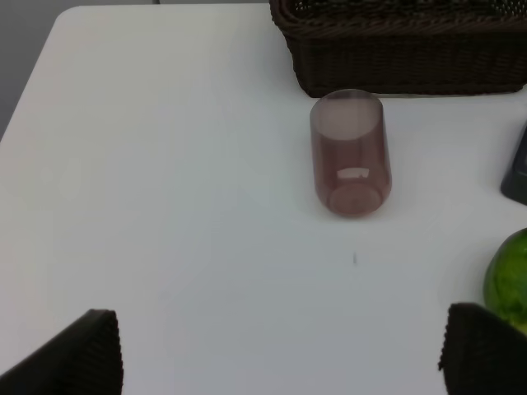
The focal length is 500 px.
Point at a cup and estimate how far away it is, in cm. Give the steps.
Position in the image: (347, 153)
Edge pixels: (342, 89), (357, 217)
Size in pixels = sqrt((357 - 342)^2 + (217 - 89)^2) = 129 px
Real size ≈ 11.2 cm
Depth = focal length * real size / size in pixels = 500 * 11.2 / 129 = 43.4 cm
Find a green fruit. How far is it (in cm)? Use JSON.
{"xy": [510, 281], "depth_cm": 33.4}
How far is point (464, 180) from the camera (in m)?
0.447
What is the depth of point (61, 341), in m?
0.100
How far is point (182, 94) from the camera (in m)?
0.526
